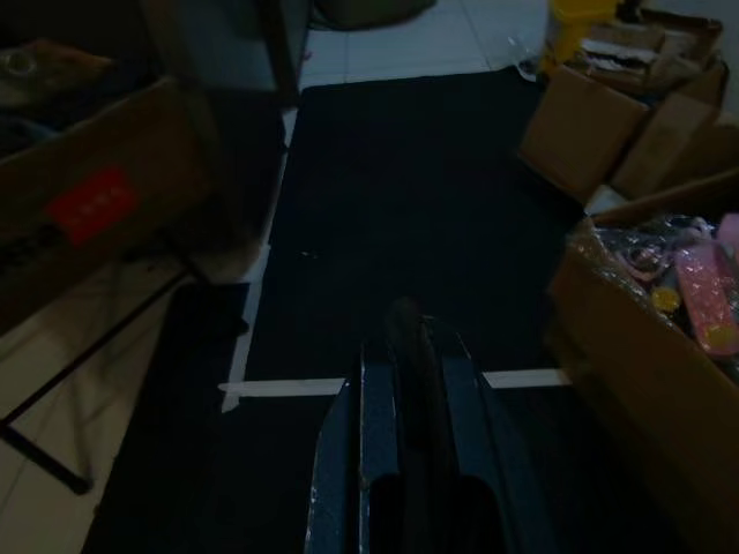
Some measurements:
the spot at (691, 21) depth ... 99 centimeters
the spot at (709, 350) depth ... 54 centimeters
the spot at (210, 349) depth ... 102 centimeters
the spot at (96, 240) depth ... 62 centimeters
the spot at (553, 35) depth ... 144 centimeters
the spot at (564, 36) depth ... 137 centimeters
